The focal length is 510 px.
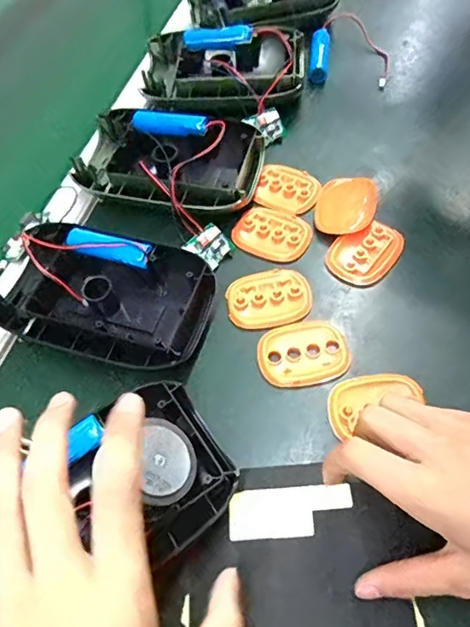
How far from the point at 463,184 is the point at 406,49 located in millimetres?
180

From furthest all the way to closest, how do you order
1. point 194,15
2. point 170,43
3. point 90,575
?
point 194,15
point 170,43
point 90,575

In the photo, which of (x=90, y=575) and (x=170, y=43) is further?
(x=170, y=43)

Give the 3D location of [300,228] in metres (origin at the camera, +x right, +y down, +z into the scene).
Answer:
(0.054, -0.070, 0.419)

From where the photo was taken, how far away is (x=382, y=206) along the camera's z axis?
0.765 m

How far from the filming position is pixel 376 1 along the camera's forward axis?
616mm

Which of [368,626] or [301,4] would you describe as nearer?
[368,626]

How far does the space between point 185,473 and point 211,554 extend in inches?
2.10

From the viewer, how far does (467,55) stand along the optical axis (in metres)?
0.535

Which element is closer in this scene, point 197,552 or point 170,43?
point 197,552

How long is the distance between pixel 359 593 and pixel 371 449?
3.12 inches

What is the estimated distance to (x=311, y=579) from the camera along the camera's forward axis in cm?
28.5

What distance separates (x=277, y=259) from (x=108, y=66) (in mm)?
1174

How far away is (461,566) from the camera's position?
24.9 centimetres

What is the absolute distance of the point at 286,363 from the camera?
357mm

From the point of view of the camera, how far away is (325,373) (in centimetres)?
34.8

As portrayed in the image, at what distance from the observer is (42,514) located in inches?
8.00

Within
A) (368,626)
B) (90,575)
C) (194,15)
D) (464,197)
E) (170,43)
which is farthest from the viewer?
(464,197)

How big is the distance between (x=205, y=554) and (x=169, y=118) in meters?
0.353

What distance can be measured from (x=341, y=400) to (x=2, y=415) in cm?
20.5

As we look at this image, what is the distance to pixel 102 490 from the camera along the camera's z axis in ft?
0.664

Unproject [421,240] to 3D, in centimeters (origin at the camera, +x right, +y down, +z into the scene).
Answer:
(27.9, -10.9, 75.8)

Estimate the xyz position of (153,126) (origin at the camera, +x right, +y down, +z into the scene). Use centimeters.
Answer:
(-7.2, -16.6, 45.7)
